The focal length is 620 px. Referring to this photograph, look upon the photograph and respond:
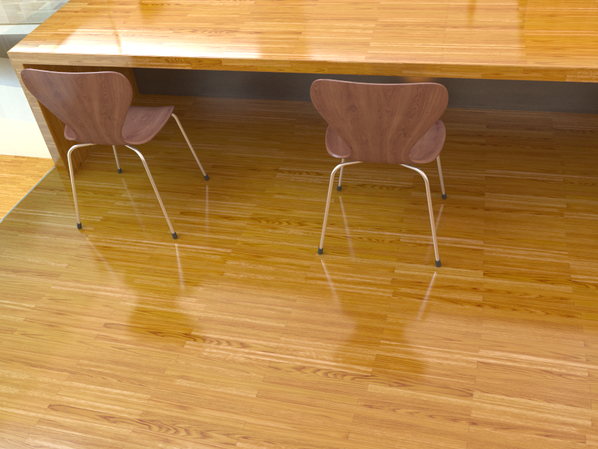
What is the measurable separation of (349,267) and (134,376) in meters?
0.79

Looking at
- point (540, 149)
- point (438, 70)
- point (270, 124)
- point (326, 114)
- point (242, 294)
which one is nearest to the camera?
point (326, 114)

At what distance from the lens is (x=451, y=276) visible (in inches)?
81.8

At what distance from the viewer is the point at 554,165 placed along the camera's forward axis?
2464 mm

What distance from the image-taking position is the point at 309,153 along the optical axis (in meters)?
2.67

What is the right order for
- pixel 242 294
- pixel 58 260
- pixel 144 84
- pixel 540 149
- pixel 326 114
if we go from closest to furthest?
pixel 326 114 → pixel 242 294 → pixel 58 260 → pixel 540 149 → pixel 144 84

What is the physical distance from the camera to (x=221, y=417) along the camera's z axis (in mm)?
1762

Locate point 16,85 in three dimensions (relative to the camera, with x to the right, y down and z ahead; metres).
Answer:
(-1.14, -0.56, 2.46)

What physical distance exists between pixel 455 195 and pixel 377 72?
25.2 inches

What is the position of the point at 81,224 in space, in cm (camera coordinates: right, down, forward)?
(-86, 0, 245)

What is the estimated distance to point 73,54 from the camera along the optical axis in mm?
2226

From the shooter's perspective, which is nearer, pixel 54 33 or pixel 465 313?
pixel 465 313

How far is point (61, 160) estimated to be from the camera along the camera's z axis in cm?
262

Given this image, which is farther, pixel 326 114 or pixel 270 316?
pixel 270 316

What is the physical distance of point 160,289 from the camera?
7.05ft

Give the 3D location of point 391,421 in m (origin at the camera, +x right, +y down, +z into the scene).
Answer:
(0.25, 0.54, 1.71)

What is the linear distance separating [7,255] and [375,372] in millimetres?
1470

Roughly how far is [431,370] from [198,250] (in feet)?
3.10

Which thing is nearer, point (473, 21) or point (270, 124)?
point (473, 21)

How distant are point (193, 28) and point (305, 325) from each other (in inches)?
46.1

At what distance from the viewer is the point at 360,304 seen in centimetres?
202

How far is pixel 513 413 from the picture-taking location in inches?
66.7

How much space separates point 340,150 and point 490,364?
2.61 ft
